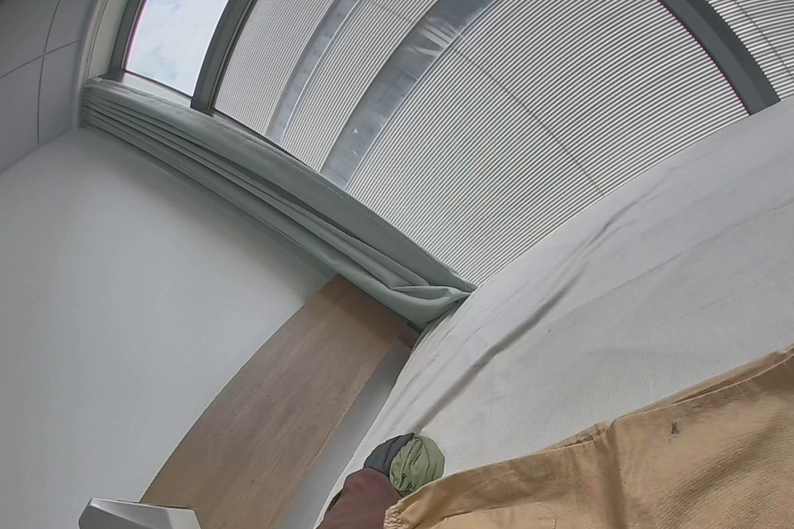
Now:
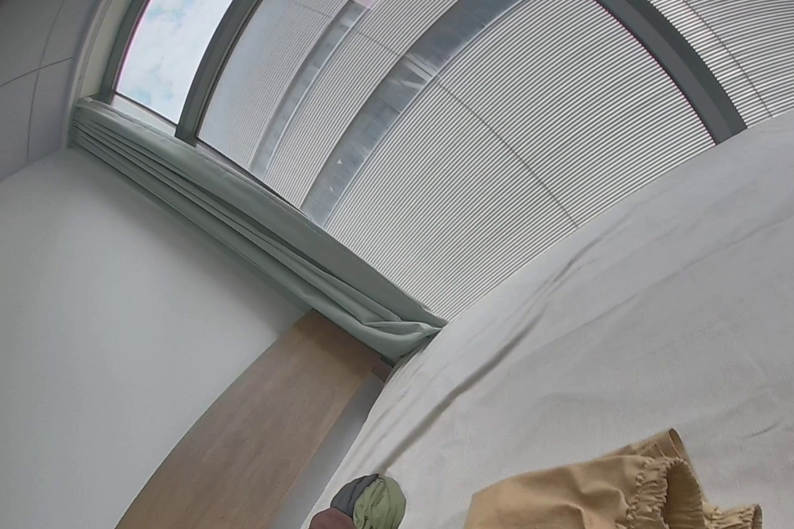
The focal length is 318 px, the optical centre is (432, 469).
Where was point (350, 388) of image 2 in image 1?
[377, 354]
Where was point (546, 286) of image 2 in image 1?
[583, 247]
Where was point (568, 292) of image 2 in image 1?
[607, 252]
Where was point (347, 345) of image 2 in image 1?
[374, 310]
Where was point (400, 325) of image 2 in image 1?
[428, 290]
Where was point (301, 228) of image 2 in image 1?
[325, 193]
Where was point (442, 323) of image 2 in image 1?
[471, 288]
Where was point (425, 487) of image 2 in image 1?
[464, 444]
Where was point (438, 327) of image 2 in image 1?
[467, 292]
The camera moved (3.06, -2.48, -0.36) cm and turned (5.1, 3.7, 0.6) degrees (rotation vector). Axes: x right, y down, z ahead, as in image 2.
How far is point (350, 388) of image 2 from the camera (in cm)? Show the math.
Match in image 1: (377, 354)
Lens distortion: small
Corrected for the turn = (377, 354) rotated by (-5.1, -3.7, -0.6) degrees = (356, 384)
Shift in x = 356 - 350 = 6 px, too small to triangulate
Depth by eye ~ 129.0 cm
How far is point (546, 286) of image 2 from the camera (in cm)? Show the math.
Match in image 1: (583, 247)
Lens distortion: too large to triangulate
Depth by eye ~ 65.3 cm
